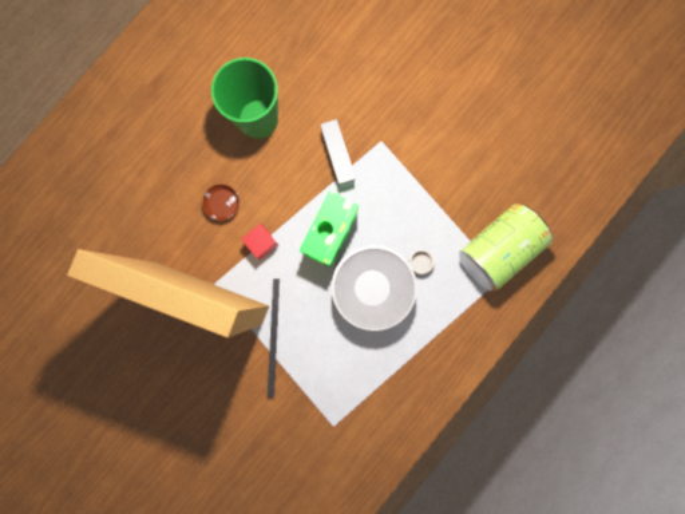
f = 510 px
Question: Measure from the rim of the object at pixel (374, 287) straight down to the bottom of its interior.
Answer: approx. 47 millimeters

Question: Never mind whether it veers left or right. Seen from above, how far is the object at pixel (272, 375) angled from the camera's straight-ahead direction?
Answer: approx. 3 degrees

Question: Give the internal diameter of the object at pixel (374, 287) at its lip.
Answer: approx. 111 millimeters

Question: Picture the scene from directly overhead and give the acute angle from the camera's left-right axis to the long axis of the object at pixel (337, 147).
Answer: approx. 72 degrees

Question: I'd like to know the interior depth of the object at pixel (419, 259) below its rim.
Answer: approx. 14 millimeters

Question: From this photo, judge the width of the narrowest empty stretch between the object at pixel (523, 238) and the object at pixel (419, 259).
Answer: approx. 35 millimeters

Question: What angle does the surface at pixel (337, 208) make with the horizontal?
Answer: approx. 0 degrees

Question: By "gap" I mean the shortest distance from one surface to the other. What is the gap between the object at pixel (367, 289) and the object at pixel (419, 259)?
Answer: approx. 19 millimeters

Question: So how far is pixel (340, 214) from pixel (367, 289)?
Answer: approx. 127 millimeters

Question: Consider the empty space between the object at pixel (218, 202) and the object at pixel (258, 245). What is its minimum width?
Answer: approx. 38 millimeters

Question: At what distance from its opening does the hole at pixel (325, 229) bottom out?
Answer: approx. 33 millimeters

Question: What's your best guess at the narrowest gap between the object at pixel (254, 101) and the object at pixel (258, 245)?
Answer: approx. 128 millimeters

